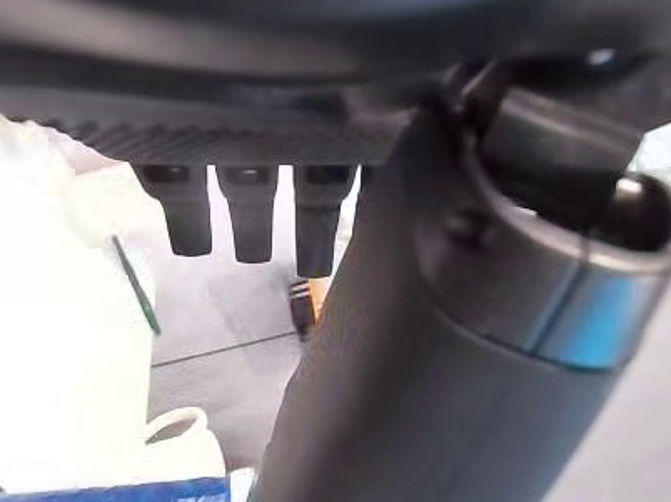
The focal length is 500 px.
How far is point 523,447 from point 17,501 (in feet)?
0.629

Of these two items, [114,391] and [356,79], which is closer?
[356,79]

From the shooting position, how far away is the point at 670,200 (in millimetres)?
58

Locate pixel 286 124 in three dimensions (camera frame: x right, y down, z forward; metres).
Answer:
(-0.006, -0.016, 0.066)

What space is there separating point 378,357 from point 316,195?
0.076 metres

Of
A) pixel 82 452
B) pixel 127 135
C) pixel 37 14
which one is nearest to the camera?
pixel 37 14

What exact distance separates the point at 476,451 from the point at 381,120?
44 millimetres

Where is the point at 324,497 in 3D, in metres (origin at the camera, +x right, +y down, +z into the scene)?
(-0.002, 0.037, 0.072)

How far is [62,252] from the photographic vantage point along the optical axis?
630 mm

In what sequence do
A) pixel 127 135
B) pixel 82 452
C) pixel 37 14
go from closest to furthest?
pixel 37 14 < pixel 127 135 < pixel 82 452

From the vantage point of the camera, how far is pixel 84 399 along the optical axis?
0.582 meters

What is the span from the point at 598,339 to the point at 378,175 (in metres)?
0.032

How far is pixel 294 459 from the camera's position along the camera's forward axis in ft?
0.248

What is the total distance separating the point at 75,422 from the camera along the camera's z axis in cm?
54.9

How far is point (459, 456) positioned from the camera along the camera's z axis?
6.2 cm

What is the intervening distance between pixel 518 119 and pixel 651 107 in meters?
0.014

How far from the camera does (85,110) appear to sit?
6.1cm

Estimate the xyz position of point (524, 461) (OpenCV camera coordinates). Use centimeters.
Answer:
(2.4, 2.7, 6.2)

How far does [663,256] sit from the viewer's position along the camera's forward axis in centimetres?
5.4

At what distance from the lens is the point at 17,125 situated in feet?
1.963

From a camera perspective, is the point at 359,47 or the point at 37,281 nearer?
the point at 359,47

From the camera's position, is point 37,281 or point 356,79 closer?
point 356,79

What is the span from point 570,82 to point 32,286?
2.048 feet
